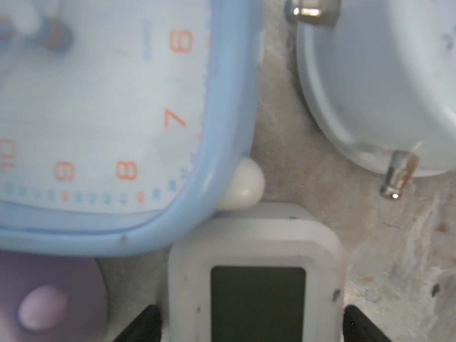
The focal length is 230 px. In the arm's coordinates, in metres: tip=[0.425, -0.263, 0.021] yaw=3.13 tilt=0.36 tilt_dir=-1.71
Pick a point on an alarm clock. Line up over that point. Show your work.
Alarm clock: at (255, 295)
Spot straight below the gripper: (257, 313)
Gap right in the image ≈ -0.001 m
Gap up in the image ≈ 0.023 m
Image right, in the arm's axes = (cos(yaw), sin(yaw)) = (cos(3.13), sin(3.13)) = (-1.000, 0.012)
Image up, in the arm's axes = (-sin(yaw), cos(yaw)) = (-0.012, -1.000)
Move = gap right × image right + gap up × image up = -0.001 × (-1.000, 0.012) + 0.023 × (-0.012, -1.000) = (0.001, -0.023) m
New position = tip + move = (0.425, -0.263) + (0.001, -0.023) = (0.426, -0.286) m
Length of the move = √(0.001² + (-0.023)²) = 0.023 m
Lined up before moving (within 0.02 m)? 0.023 ≥ 0.02, so no
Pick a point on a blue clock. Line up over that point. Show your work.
Blue clock: at (77, 101)
Spot straight below the gripper: (257, 313)
Gap right in the image ≈ -0.044 m
Gap up in the image ≈ 0.073 m
Image right, in the arm's axes = (cos(yaw), sin(yaw)) = (cos(3.13), sin(3.13)) = (-1.000, 0.012)
Image up, in the arm's axes = (-sin(yaw), cos(yaw)) = (-0.012, -1.000)
Move = gap right × image right + gap up × image up = -0.044 × (-1.000, 0.012) + 0.073 × (-0.012, -1.000) = (0.043, -0.074) m
New position = tip + move = (0.425, -0.263) + (0.043, -0.074) = (0.468, -0.337) m
Length of the move = √(0.043² + (-0.074)²) = 0.086 m
Lined up before moving (within 0.02 m)? 0.086 ≥ 0.02, so no
